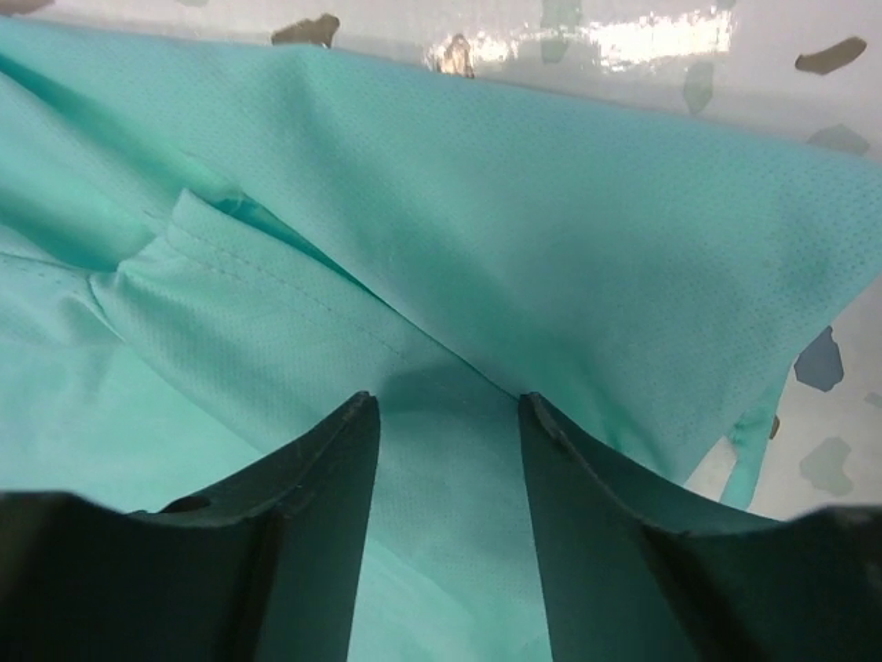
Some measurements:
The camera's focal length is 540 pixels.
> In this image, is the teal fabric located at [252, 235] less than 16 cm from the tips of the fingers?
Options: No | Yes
Yes
